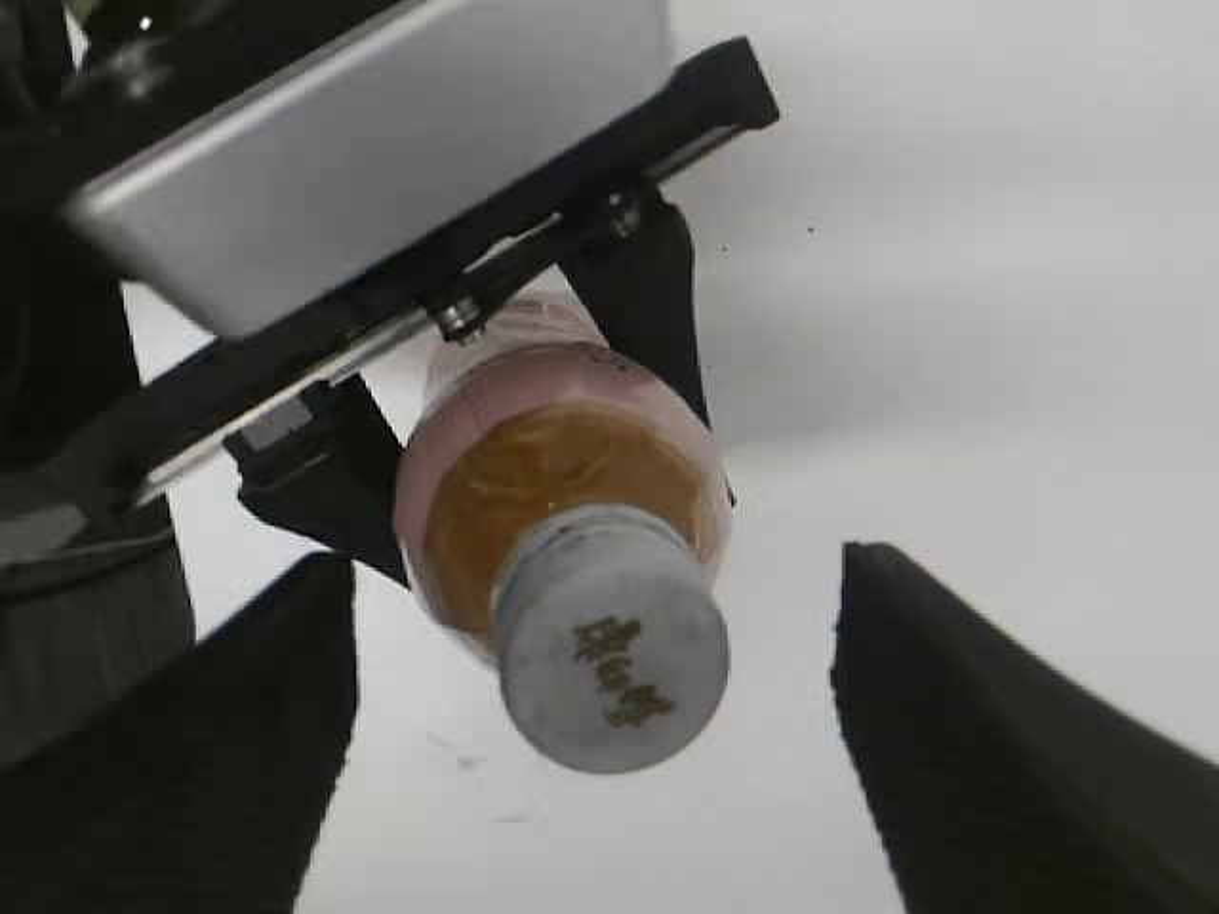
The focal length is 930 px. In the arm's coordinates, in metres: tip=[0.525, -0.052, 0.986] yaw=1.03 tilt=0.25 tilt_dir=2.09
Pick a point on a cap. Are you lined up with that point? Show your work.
Cap: at (612, 638)
Where the gripper would land: (604, 618)
Offset right in the picture: about 0.000 m
Offset up in the picture: about 0.001 m
Picture right, in the arm's axes = (cos(yaw), sin(yaw)) = (cos(1.03), sin(1.03)) = (0.515, 0.857)
Picture up, in the arm's axes = (-sin(yaw), cos(yaw)) = (-0.857, 0.515)
Move = offset right * picture right + offset up * picture up = 0.000 * (0.515, 0.857) + 0.001 * (-0.857, 0.515) = (-0.001, 0.001) m
New position = tip + move = (0.525, -0.052) + (-0.001, 0.001) = (0.524, -0.051) m
Distance to move = sqrt((-0.001)^2 + 0.001^2) = 0.001 m
Lined up (within 0.02 m)? 0.001 < 0.02, so yes
